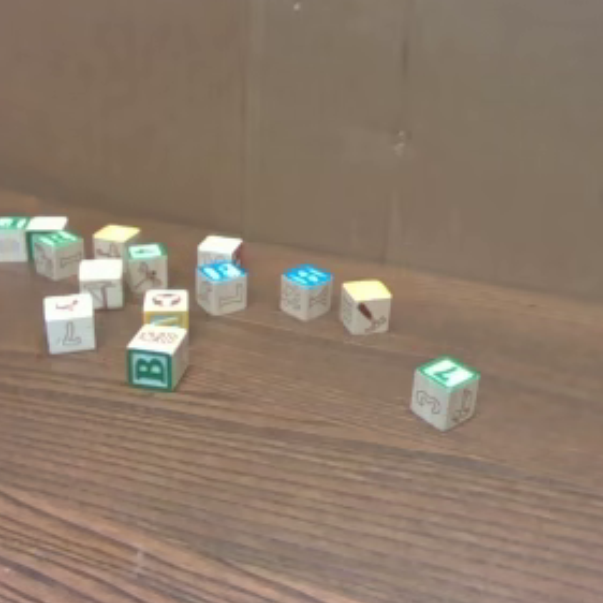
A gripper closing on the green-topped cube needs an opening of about 3.9 centimetres.
